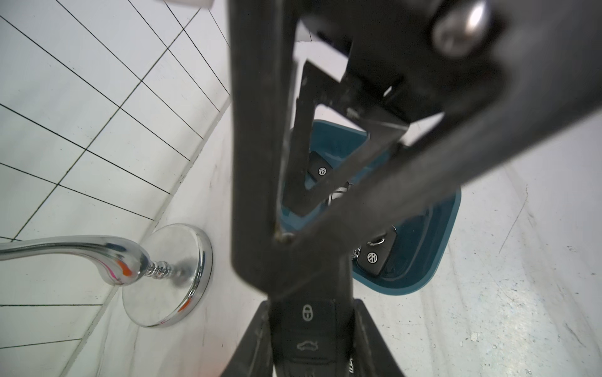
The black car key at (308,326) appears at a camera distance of 7.5 cm.
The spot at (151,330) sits 31.0 cm from the camera.
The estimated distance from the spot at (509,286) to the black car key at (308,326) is 28.2 cm.
